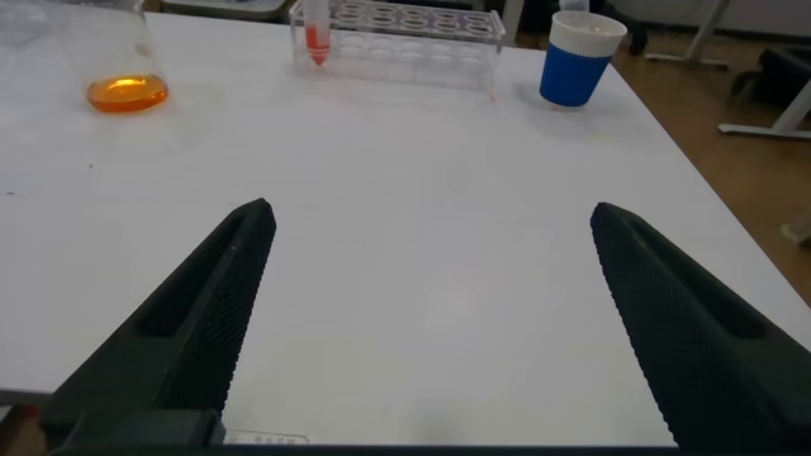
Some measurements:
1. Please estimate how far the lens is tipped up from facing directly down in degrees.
~46°.
